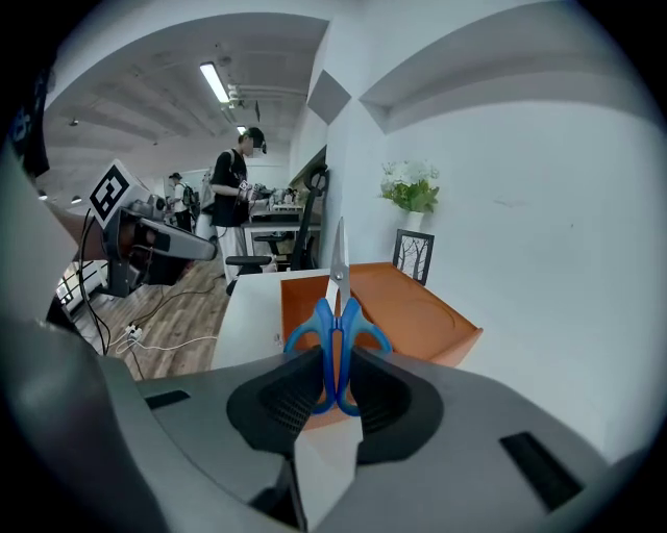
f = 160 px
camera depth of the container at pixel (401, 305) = 23.8 centimeters
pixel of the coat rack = No coat rack in this image
